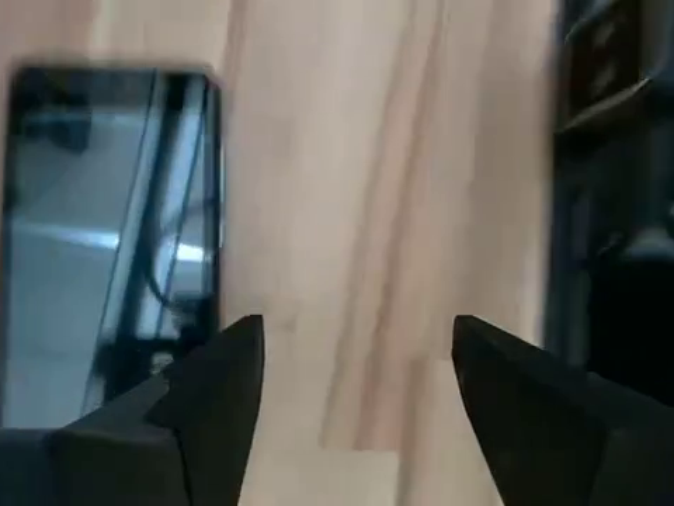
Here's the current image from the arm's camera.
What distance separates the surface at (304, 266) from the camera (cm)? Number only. 18.6
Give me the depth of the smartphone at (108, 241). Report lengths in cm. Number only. 16.8
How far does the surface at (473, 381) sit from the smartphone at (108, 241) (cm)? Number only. 14.0
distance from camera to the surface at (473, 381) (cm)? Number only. 9.5
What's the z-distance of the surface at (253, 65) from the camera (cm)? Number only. 19.3
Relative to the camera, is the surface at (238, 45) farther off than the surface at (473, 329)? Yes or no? Yes
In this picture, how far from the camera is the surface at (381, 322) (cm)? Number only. 19.0
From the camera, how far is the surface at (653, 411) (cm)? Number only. 6.3
